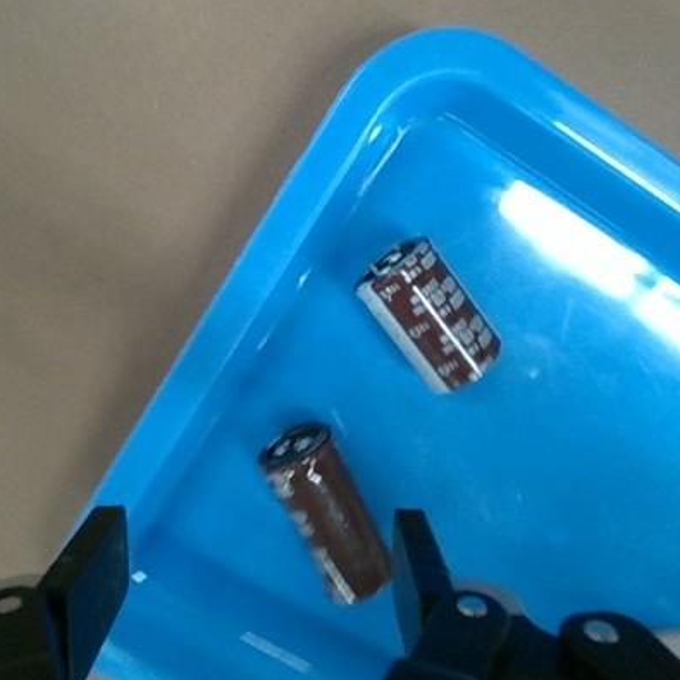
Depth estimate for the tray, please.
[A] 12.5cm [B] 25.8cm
[B] 25.8cm
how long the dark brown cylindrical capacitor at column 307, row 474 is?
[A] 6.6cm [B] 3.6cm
[A] 6.6cm
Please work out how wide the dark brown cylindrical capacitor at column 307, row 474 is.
2.4cm
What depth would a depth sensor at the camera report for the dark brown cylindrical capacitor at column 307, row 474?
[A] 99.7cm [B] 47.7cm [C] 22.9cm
[C] 22.9cm
